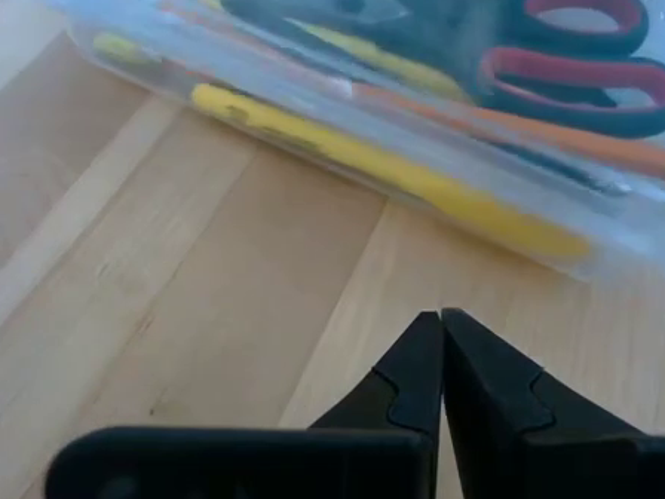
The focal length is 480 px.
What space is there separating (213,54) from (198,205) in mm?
50

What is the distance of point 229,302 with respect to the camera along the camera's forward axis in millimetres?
139

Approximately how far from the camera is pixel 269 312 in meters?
0.137

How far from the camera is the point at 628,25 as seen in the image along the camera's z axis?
0.166 meters

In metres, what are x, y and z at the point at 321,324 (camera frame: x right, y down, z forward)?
(-0.003, 0.021, 0.135)

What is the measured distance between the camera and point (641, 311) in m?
0.134

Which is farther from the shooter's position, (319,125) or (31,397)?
(319,125)

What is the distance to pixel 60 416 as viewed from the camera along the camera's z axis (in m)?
0.127

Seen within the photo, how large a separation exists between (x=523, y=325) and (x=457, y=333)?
0.055 meters

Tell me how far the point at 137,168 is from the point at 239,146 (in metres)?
0.033

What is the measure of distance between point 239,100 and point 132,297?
68mm

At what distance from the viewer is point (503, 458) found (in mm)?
59

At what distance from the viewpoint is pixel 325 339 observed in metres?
0.133

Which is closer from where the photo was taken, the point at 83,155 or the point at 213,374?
the point at 213,374

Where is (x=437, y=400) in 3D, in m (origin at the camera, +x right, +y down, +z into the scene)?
(0.015, 0.021, 0.067)

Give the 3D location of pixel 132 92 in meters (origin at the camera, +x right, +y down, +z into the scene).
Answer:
(-0.068, -0.054, 0.173)

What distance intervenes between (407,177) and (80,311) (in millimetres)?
99

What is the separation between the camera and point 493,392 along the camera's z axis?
0.065 meters

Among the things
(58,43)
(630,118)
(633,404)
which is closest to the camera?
(633,404)

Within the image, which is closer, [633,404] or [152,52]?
[633,404]

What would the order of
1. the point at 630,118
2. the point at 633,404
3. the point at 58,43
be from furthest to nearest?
the point at 58,43, the point at 630,118, the point at 633,404

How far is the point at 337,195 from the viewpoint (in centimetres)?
15.3
